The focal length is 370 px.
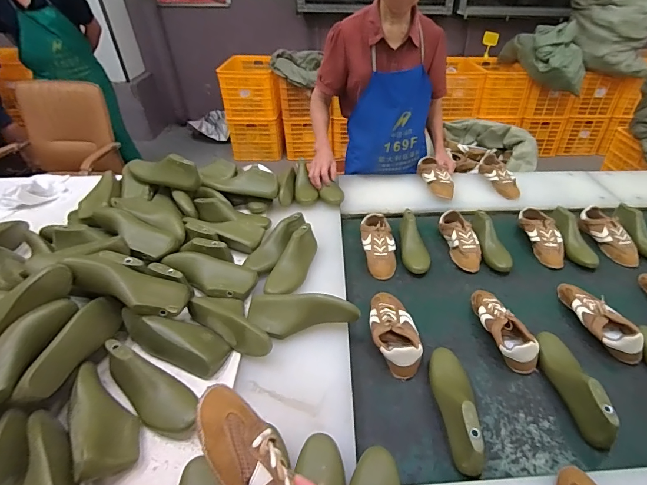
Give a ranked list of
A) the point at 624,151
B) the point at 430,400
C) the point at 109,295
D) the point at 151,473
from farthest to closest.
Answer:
the point at 624,151
the point at 109,295
the point at 430,400
the point at 151,473

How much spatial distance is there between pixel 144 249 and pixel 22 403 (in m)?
0.396

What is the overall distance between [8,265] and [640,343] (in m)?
1.455

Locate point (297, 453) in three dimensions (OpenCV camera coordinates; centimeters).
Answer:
(-3.9, 34.5, 61.9)

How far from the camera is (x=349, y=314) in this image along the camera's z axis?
83.6cm

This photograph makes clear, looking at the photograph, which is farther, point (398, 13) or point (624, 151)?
point (624, 151)

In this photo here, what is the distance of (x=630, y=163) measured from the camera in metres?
1.783

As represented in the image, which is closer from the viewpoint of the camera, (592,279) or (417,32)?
(592,279)

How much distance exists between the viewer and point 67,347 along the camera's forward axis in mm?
731

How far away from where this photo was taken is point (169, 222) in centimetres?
105.3

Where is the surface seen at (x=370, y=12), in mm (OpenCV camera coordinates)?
(156, -737, 1187)

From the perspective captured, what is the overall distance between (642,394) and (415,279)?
565 mm

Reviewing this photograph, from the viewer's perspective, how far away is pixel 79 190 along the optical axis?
4.716 feet

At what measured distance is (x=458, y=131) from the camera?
6.343 ft

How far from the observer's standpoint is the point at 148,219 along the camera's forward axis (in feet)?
3.397

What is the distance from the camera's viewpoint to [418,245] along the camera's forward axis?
1.073 meters

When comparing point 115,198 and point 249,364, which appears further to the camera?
point 115,198

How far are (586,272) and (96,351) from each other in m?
1.239

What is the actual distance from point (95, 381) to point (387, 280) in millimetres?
669

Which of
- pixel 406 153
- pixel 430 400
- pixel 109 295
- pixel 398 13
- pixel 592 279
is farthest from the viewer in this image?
pixel 406 153

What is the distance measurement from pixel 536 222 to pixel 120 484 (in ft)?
3.912

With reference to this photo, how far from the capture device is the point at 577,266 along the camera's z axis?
1036mm

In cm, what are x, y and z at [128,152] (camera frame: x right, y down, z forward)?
(-111.4, -52.6, 231.4)
